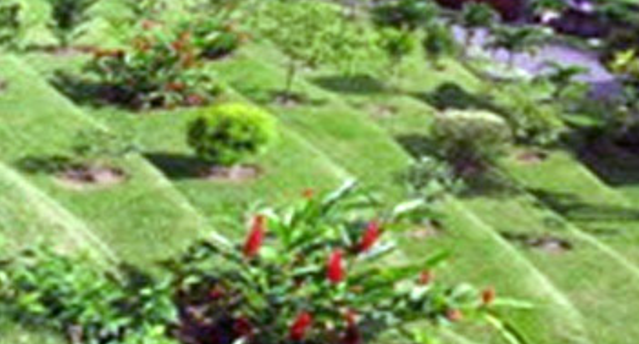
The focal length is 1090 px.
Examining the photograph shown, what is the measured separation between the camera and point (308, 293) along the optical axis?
30.1ft

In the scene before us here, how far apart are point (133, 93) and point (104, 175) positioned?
353 centimetres

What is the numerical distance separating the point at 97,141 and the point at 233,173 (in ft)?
6.78

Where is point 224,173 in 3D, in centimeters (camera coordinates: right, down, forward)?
(-131, 2, 1523)

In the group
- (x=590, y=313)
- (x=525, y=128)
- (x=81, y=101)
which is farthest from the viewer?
(x=525, y=128)

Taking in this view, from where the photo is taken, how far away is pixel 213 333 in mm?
9595

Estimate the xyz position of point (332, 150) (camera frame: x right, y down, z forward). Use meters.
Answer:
(0.21, -0.36, 18.06)

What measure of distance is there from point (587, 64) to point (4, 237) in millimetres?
26444

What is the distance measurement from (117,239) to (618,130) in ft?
46.5

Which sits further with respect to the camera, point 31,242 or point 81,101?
point 81,101

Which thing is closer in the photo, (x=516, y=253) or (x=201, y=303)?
(x=201, y=303)

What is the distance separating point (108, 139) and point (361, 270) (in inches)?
169

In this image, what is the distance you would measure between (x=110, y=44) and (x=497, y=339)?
1148cm

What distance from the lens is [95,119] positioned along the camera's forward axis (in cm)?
1645

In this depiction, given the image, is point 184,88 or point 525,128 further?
point 525,128

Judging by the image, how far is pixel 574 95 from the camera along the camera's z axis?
23067 mm

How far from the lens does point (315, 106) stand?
66.3 ft

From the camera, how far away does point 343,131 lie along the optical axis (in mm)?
18998

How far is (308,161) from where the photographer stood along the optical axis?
1618 centimetres

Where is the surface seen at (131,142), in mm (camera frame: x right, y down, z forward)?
(-2435, -380, 14253)

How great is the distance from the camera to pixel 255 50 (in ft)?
80.6

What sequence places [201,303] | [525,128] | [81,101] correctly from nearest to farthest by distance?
[201,303], [81,101], [525,128]

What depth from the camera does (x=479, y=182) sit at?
1842 cm
